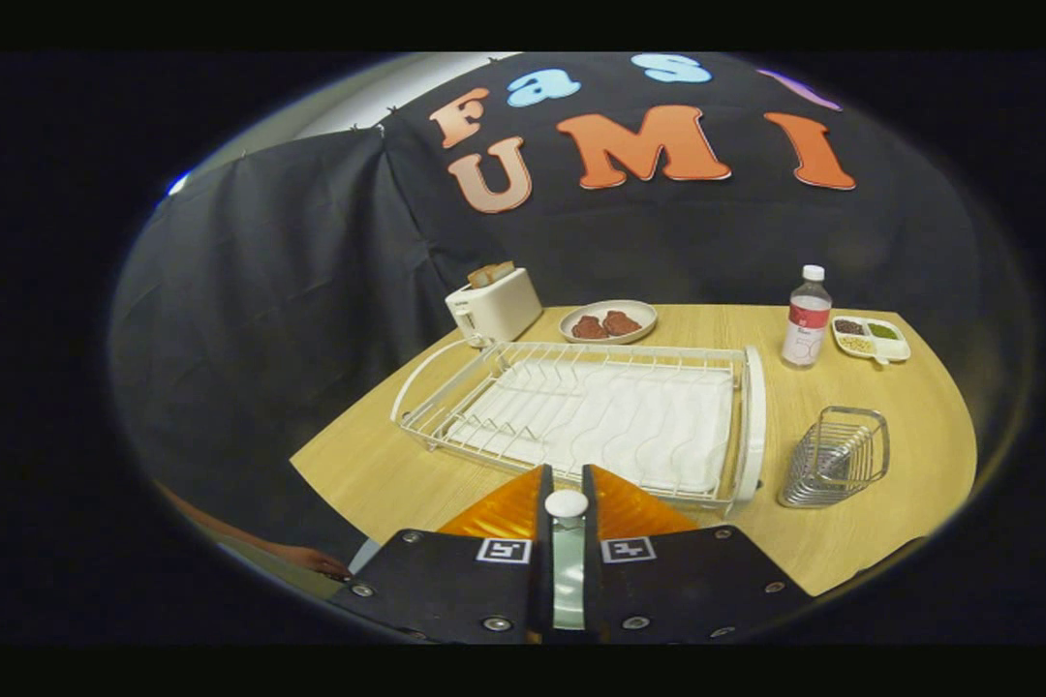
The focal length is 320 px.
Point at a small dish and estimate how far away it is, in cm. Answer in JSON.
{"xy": [641, 313], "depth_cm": 62.7}
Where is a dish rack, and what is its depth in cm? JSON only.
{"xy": [641, 409], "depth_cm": 39.2}
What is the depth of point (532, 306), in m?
0.705
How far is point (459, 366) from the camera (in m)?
0.634
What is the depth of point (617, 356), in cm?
51.8
